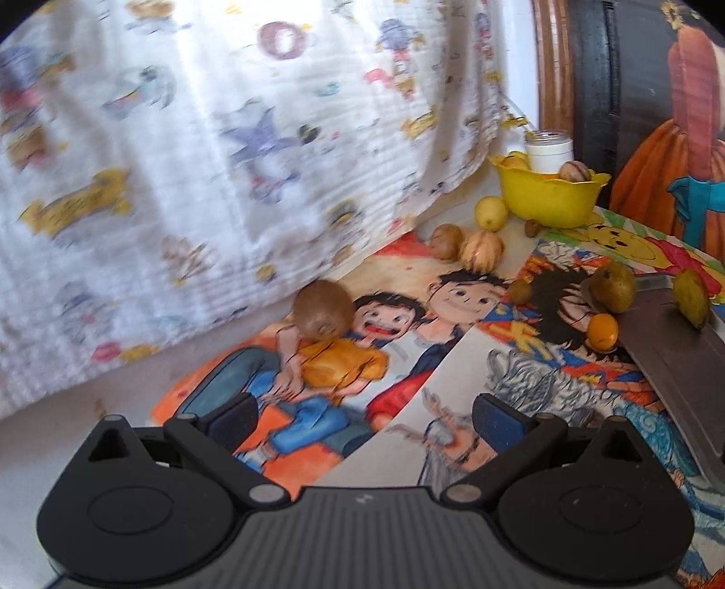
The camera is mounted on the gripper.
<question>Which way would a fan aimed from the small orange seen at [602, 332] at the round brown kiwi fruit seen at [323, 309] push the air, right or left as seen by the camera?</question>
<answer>left</answer>
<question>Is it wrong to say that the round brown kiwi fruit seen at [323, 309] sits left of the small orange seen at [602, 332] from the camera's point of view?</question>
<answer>no</answer>
